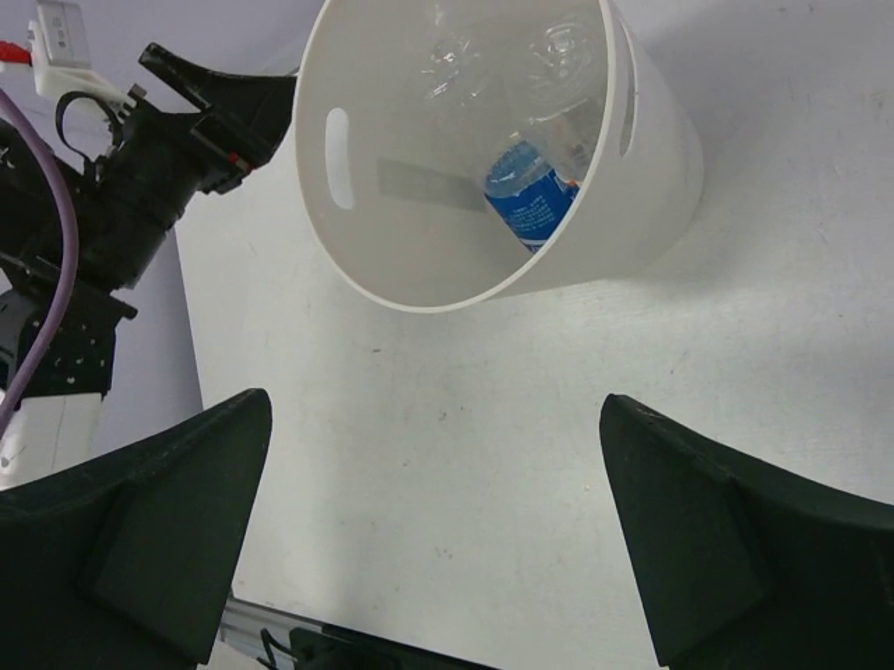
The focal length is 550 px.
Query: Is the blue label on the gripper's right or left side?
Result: Right
